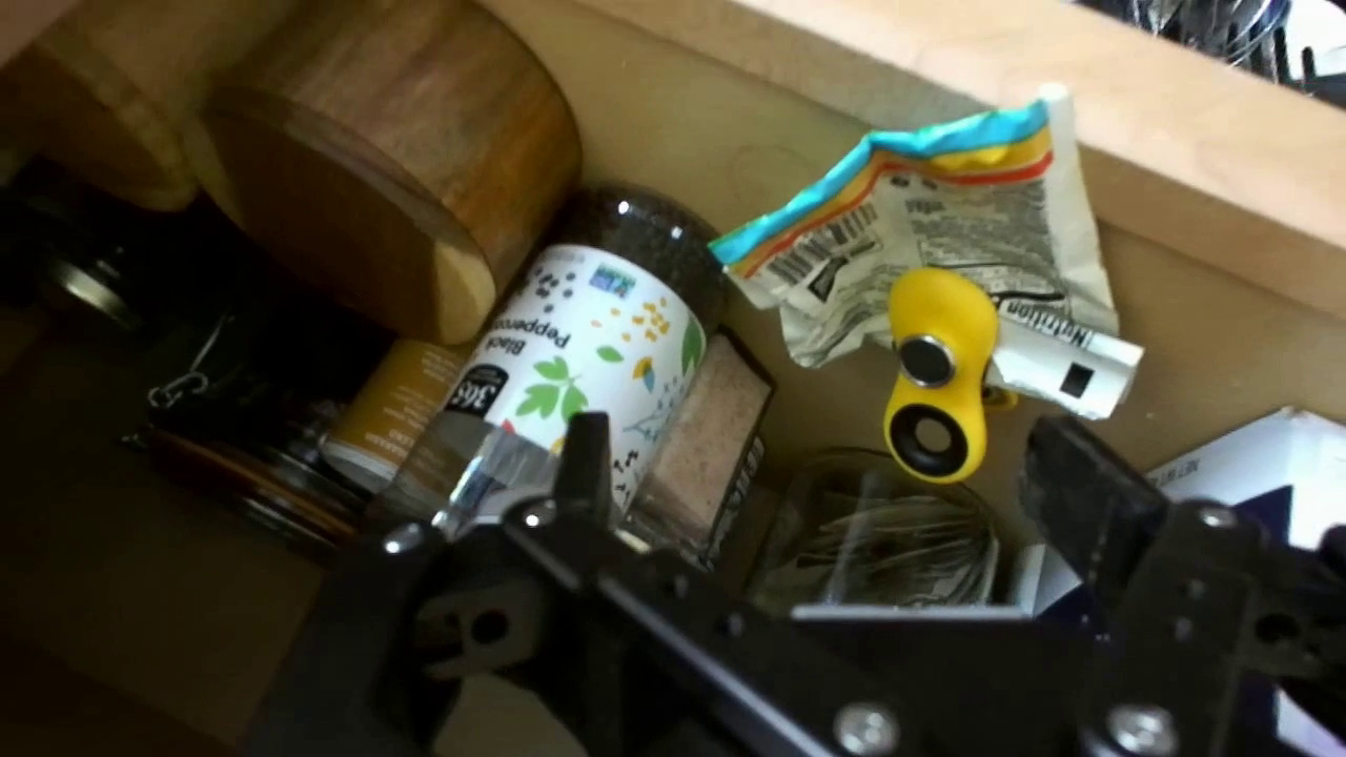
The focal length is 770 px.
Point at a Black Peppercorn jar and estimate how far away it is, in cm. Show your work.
Pixel: (591, 345)
Opposite edges: (487, 328), (661, 434)
Size in pixels = √((661 − 487)² + (434 − 328)²) = 204 px
Physical size ≈ 6.2 cm
Distance from the camera = focal length × physical size / size in pixels = 770 × 6.2 / 204 = 23.4 cm
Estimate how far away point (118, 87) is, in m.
0.20
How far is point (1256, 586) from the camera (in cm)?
9.3
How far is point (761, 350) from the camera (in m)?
0.31
